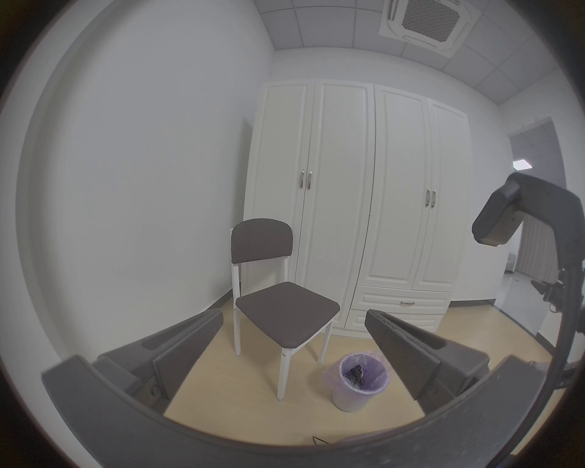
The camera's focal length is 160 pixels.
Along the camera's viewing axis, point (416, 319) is 88 centimeters out.
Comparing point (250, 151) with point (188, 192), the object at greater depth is point (250, 151).
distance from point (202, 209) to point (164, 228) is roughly 30 centimeters
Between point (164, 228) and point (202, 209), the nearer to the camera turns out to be point (164, 228).
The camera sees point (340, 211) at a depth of 91 centimeters.
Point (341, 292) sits 97 centimeters from the camera.
